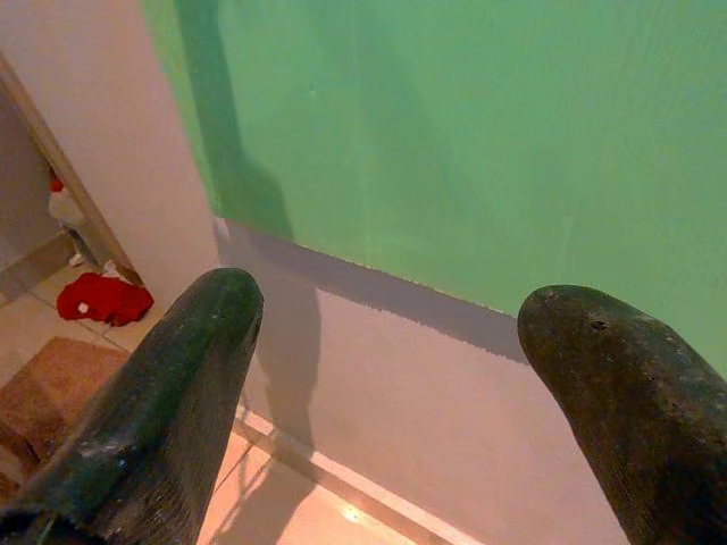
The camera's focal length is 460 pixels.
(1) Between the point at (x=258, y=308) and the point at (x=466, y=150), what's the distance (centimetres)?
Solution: I'd say 17.2 centimetres.
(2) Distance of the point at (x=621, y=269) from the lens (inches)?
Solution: The point at (x=621, y=269) sits about 9.0 inches away.
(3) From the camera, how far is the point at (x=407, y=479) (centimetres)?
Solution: Roughly 62.8 centimetres.
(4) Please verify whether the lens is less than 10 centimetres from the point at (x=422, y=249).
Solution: No
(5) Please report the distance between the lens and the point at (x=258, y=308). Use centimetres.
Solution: It's about 9.9 centimetres away.
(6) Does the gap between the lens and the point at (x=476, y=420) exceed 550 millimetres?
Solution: No
